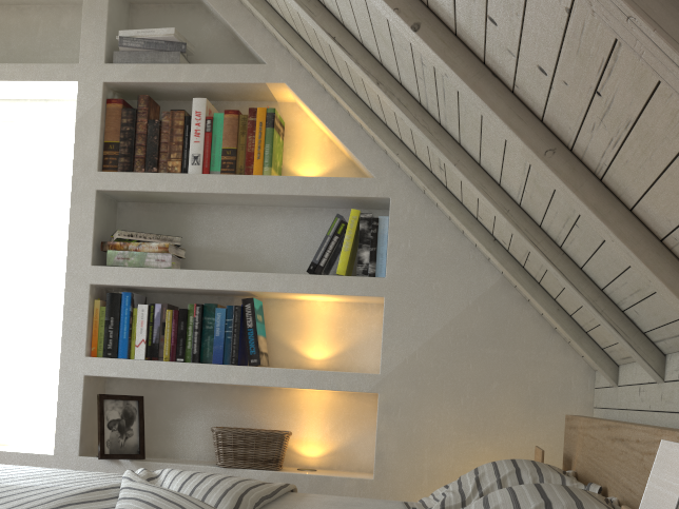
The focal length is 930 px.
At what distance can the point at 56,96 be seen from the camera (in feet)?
11.7

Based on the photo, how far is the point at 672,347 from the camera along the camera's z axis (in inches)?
70.9

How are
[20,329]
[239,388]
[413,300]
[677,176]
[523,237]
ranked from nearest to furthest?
[677,176]
[523,237]
[413,300]
[239,388]
[20,329]

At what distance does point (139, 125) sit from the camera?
334 cm

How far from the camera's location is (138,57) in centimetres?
336

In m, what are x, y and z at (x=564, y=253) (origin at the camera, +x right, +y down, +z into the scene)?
(0.47, 0.00, 1.97)

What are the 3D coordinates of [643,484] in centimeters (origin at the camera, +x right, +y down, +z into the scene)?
(49, 37, 148)

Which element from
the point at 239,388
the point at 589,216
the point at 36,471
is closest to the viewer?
the point at 589,216

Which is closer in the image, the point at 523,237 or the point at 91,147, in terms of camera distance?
the point at 523,237

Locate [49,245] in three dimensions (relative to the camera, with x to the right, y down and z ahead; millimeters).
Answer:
(-1150, -36, 3679)

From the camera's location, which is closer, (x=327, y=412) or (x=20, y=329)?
(x=327, y=412)

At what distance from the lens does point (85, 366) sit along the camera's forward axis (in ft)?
10.5

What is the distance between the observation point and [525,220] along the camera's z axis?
6.52 feet

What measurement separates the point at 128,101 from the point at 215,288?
0.86 meters

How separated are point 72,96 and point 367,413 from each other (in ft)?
5.29

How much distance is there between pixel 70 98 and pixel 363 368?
150cm

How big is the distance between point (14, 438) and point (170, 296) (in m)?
0.81

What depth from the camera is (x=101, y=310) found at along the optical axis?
3.27 m

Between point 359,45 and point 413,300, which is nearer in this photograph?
point 359,45

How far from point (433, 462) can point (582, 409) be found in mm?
504

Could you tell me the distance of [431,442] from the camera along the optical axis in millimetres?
3001

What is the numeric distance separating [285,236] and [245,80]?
1.81ft

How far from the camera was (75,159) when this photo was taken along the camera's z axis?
332 centimetres
